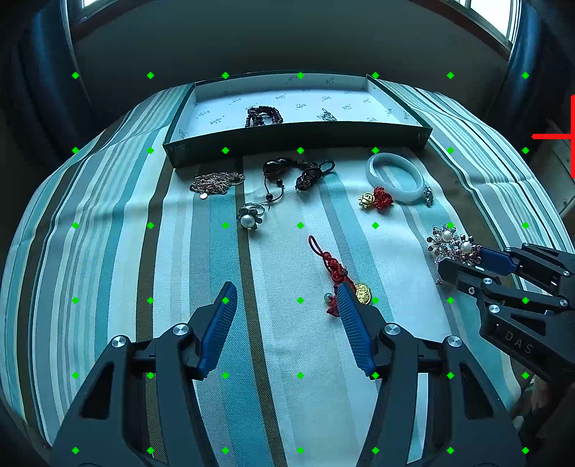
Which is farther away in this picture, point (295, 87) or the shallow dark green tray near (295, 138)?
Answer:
Point (295, 87)
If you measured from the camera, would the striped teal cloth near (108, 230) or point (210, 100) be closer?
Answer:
The striped teal cloth near (108, 230)
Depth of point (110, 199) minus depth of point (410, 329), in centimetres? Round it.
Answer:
7 cm
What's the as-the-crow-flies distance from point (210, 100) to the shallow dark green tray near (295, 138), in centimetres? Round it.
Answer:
22 cm
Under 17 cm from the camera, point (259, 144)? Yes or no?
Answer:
No
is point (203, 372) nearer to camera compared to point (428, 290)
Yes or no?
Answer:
Yes
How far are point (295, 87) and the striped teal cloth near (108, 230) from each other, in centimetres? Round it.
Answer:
37 cm
